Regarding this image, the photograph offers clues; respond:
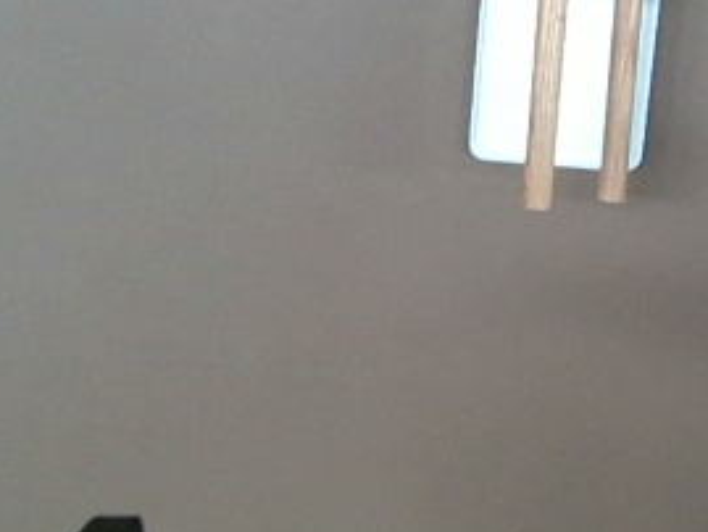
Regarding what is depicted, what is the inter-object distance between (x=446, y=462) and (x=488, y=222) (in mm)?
166

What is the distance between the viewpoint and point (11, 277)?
0.69m

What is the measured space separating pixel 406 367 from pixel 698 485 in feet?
0.69

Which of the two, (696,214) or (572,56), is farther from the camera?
(696,214)

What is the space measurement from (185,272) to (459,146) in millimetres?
194

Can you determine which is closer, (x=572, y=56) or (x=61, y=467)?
(x=572, y=56)

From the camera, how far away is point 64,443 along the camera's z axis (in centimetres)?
72.2

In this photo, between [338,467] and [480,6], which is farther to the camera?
[338,467]

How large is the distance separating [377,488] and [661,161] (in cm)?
28.7

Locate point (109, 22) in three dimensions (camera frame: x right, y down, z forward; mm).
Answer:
(-146, -148, 637)

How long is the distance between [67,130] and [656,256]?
0.38 m

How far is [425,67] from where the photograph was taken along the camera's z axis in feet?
2.02

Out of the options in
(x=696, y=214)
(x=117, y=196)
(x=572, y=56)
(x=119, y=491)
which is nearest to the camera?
(x=572, y=56)

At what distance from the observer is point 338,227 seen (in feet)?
2.14

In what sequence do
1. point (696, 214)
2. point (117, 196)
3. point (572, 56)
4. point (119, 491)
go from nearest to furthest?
point (572, 56) < point (696, 214) < point (117, 196) < point (119, 491)

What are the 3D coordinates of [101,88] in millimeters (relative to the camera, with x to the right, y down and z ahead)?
(-152, -110, 649)

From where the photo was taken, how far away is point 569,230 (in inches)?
24.81

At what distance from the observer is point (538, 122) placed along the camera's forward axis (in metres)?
0.48

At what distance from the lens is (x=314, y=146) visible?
0.64 meters

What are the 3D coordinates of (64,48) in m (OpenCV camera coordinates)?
(-0.173, -0.133, 0.646)

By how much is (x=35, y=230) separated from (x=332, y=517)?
26.9cm

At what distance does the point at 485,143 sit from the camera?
0.60m

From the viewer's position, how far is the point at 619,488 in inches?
26.52
